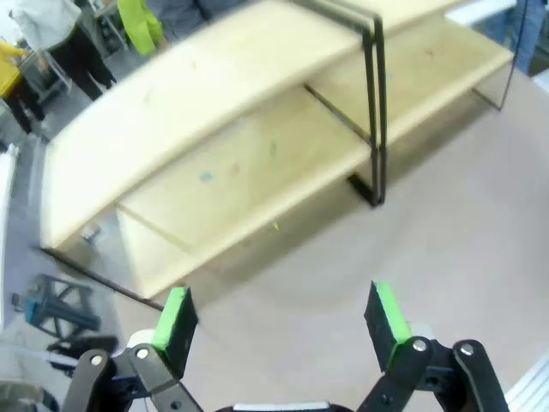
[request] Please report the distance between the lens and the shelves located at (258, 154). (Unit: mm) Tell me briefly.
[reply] About 482 mm.
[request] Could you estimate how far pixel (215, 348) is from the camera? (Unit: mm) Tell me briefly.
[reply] It's roughly 517 mm from the lens.
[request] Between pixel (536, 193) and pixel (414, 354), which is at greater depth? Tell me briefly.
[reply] Pixel (536, 193) is more distant.
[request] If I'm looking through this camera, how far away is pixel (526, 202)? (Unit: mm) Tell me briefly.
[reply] 466 mm from the camera.
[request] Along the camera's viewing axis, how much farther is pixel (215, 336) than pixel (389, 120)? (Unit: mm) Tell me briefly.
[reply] Around 86 mm, I think.
